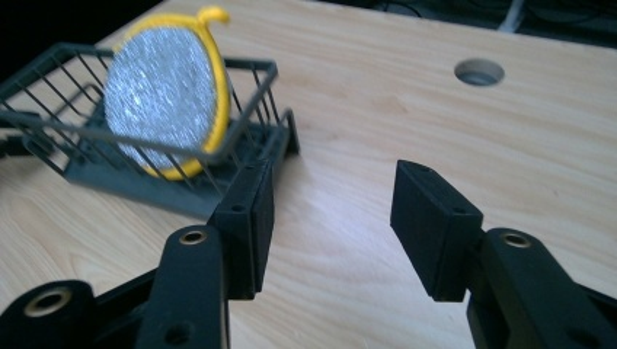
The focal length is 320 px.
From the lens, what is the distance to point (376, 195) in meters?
0.266

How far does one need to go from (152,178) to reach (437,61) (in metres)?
0.328

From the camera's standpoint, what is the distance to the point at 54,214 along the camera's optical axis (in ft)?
1.009

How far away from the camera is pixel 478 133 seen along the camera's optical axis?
29.1 centimetres

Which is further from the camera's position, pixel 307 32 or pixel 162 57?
pixel 307 32

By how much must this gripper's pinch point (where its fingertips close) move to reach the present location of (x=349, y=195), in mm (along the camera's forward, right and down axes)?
(157, 27, 12)

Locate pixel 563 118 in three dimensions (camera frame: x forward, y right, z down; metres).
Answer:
(0.288, 0.235, -0.051)

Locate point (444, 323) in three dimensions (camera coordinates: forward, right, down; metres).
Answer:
(0.203, 0.088, 0.097)

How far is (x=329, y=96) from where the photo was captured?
0.352 metres

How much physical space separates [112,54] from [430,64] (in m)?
0.324

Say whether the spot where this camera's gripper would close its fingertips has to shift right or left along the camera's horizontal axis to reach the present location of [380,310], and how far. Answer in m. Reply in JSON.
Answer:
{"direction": "right", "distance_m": 0.040}

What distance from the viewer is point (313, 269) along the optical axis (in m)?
0.236

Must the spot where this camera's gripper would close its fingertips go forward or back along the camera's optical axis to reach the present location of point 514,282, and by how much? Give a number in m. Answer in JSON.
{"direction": "back", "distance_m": 0.056}

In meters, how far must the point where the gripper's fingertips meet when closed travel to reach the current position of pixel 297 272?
0.142

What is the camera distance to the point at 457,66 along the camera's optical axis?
35.3 cm

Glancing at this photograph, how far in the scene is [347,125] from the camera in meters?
0.321

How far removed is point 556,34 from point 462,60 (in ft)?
4.736

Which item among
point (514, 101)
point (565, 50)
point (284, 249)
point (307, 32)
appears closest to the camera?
point (284, 249)

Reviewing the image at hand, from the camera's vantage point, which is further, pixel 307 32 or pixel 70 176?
pixel 307 32

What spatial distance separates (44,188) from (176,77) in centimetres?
23.0

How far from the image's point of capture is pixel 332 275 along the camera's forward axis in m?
0.232

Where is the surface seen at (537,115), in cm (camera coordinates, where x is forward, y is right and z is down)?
(29.4, 21.5, -5.5)

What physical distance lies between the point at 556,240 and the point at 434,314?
0.105 meters

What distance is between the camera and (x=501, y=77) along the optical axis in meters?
0.334

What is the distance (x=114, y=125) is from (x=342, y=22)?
0.329m

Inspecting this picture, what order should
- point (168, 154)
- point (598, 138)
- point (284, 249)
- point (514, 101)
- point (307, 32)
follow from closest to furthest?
point (168, 154), point (284, 249), point (598, 138), point (514, 101), point (307, 32)

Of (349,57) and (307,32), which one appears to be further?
(307,32)
